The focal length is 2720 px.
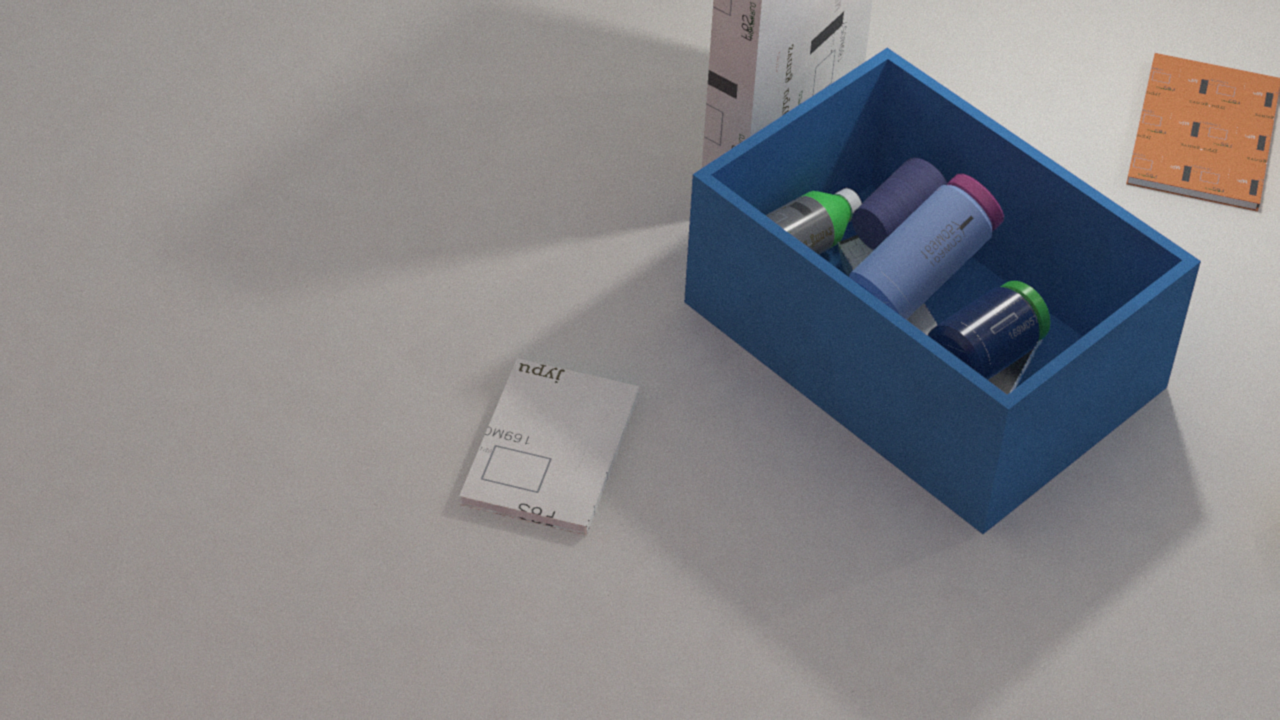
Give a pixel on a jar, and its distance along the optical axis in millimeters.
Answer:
[995, 328], 2390 millimeters

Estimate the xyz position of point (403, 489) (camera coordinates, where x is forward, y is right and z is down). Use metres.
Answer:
(2.431, -0.211, 0.116)

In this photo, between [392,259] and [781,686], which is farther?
[392,259]

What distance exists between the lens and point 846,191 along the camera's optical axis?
260.3 cm

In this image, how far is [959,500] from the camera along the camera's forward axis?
95.19 inches

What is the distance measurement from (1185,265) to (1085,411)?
156 mm

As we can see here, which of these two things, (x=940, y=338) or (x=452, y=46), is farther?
(x=452, y=46)

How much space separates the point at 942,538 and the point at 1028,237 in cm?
32.6

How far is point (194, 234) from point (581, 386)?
0.42m

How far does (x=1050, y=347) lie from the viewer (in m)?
2.57

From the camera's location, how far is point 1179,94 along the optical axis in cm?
279.8

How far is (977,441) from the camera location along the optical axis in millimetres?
2350

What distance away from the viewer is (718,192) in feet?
8.05

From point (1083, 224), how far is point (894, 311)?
241 mm

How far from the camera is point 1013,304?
94.85 inches

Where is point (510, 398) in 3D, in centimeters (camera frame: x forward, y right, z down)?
(249.0, -11.8, 3.5)

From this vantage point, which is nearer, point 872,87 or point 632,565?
point 632,565

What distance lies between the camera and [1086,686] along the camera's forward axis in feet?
7.58
